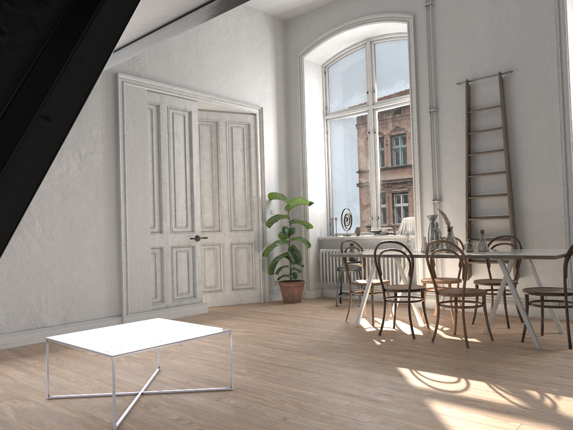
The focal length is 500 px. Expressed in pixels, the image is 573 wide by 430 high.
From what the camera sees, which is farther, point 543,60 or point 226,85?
point 226,85

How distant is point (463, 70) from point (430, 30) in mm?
732

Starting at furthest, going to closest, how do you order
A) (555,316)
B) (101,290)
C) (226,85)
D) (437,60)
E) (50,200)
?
(226,85)
(437,60)
(101,290)
(50,200)
(555,316)

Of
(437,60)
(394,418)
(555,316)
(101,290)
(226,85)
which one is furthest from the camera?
(226,85)

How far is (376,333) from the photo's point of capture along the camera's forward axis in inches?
192

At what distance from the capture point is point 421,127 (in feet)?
21.1

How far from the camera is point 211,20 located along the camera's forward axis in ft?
22.5

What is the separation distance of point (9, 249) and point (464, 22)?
224 inches

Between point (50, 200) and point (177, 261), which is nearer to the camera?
point (50, 200)

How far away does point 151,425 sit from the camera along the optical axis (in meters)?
2.70

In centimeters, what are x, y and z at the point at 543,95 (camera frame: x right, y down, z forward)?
(283, -136, 546)

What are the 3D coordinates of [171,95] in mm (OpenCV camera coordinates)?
(-1472, -1584, 6353)

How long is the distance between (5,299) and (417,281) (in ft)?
15.5

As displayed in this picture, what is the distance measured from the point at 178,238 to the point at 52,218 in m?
1.60

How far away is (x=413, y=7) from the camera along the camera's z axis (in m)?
6.50

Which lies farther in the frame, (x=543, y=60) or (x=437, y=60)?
(x=437, y=60)

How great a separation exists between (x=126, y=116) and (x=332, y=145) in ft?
11.2

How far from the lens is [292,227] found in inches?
284

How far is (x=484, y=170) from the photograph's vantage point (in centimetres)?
588

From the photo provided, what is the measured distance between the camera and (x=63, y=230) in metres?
5.22

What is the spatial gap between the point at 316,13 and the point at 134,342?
6.17 m

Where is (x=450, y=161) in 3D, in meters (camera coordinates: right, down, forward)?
(2.04, -0.72, 6.16)

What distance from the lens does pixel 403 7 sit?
6.60 meters
